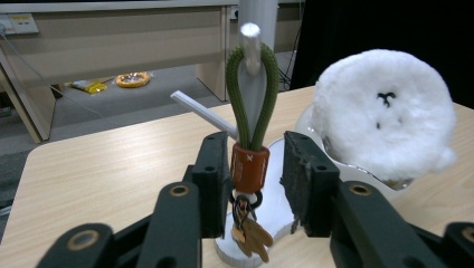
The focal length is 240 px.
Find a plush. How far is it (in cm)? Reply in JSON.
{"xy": [384, 114], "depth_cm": 23.7}
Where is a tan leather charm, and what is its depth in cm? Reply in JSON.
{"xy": [249, 164], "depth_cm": 15.9}
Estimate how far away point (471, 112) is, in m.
0.50
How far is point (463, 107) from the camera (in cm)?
51.8
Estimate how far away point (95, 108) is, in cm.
177.5
